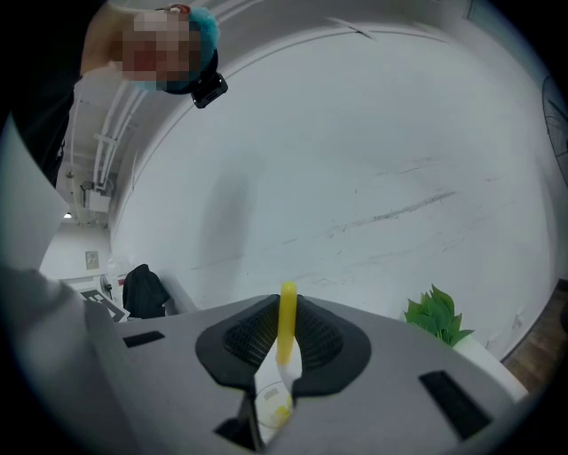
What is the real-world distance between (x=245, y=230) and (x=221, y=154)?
35.6 cm

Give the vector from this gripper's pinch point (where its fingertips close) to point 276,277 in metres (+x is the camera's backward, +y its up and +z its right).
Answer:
(-0.290, -0.102, -0.024)

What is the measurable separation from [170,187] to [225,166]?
0.470 m

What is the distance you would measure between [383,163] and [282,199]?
0.314 meters

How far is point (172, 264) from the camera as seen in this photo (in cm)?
60.7

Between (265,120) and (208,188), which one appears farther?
(208,188)

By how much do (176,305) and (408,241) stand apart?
1137mm

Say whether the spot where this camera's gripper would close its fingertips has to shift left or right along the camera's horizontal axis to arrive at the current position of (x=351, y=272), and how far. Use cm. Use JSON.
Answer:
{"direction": "right", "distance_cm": 17.8}

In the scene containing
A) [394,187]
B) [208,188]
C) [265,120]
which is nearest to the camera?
[394,187]

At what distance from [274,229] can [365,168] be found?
0.317 metres

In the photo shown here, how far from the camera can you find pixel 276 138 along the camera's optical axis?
0.417 meters

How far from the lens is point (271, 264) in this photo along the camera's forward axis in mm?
404

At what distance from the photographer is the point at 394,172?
0.975 ft

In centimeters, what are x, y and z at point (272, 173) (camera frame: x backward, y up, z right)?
(-41.6, 17.3, -4.7)

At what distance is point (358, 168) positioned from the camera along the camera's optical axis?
33.1 centimetres

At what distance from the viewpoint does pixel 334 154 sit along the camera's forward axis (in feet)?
1.162

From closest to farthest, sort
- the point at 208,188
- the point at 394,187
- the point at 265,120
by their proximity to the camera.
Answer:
the point at 394,187
the point at 265,120
the point at 208,188

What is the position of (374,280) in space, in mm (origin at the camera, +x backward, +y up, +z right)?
(-306, -141, 232)

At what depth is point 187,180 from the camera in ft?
1.877

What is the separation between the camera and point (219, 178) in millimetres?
493

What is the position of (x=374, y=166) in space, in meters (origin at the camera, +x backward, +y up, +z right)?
(-0.316, 0.169, 0.246)

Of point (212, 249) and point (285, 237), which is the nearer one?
point (285, 237)

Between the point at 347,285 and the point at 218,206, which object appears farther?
the point at 218,206

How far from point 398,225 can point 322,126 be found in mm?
373

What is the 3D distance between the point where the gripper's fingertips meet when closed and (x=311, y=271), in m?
0.277

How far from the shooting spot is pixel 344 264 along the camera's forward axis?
335 mm

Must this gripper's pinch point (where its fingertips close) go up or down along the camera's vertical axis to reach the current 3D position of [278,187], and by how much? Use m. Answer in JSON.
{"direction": "up", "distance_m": 0.175}
